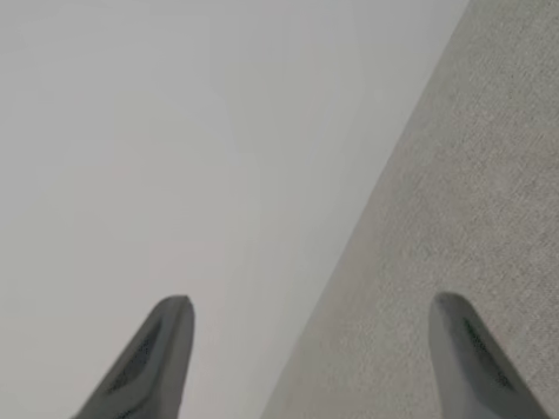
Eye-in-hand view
Guess how far the surface at x=396, y=356 is from the lens. Round it. Spell it out. Thirty-one centimetres.
The surface at x=327, y=398 and the surface at x=72, y=197: which of them is farther from the lens? The surface at x=72, y=197.
Can you estimate how far the surface at x=484, y=347 is from the surface at x=370, y=414? Round it. Spell it out. Twenty-five centimetres.
What's the range from the camera to the surface at x=370, y=414? Round it. Spell it out. Thirty-two centimetres.
What is the depth value of the surface at x=363, y=408? Round it. Spell it out. Thirty-three centimetres.
distance from camera to the surface at x=333, y=324? Round it. Spell it out. Forty-three centimetres.
What distance is the surface at x=484, y=347 from the camera at? Round it. Spell it out. Nine centimetres.
